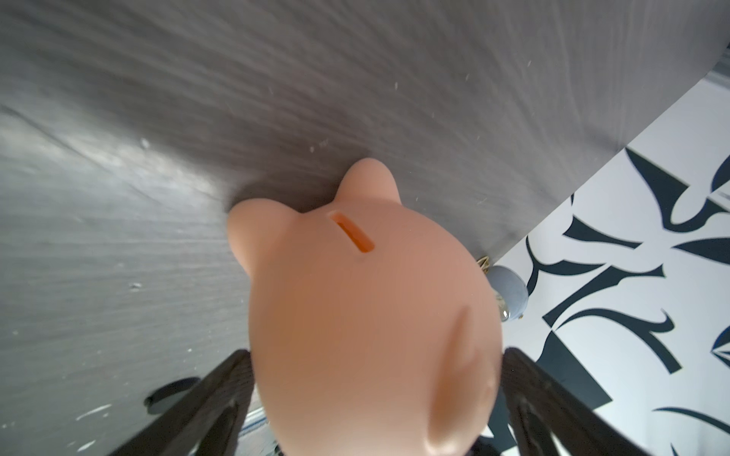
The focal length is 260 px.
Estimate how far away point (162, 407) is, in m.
0.194
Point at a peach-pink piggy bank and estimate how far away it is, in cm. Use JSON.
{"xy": [376, 330], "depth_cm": 7.5}
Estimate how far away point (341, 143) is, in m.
0.119
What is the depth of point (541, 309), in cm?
56.9
